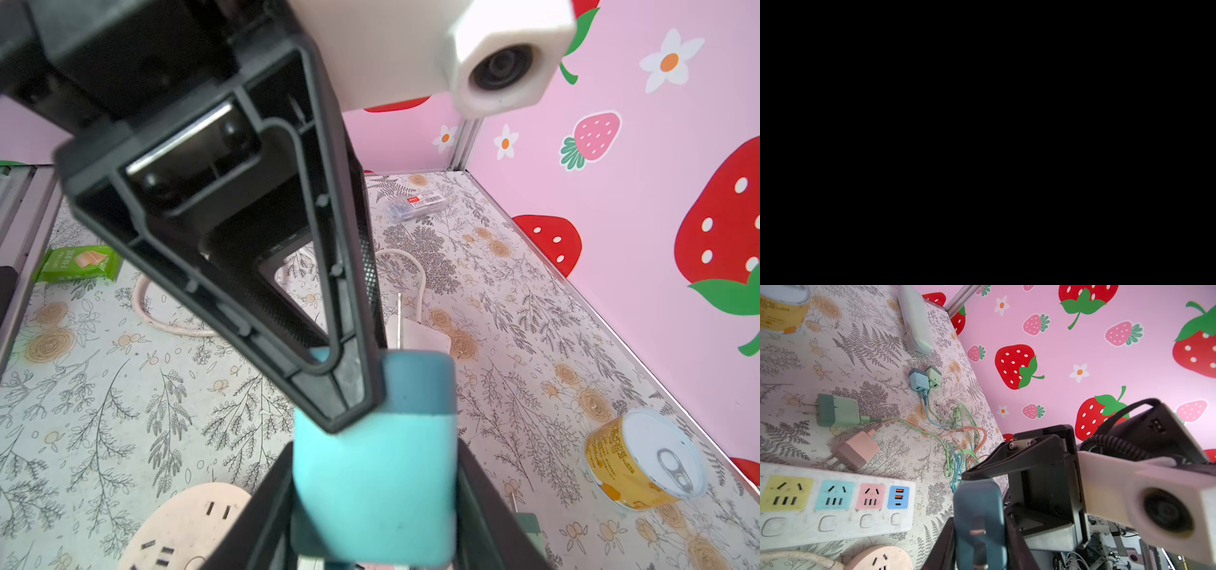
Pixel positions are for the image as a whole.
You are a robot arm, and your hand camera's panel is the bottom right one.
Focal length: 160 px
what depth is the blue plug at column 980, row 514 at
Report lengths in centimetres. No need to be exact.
8cm
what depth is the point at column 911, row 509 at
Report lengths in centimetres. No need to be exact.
28cm
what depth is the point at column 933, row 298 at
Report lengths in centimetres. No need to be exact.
63cm
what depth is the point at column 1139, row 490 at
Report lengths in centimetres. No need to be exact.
9cm
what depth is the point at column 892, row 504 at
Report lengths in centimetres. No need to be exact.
26cm
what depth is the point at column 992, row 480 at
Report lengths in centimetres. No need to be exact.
9cm
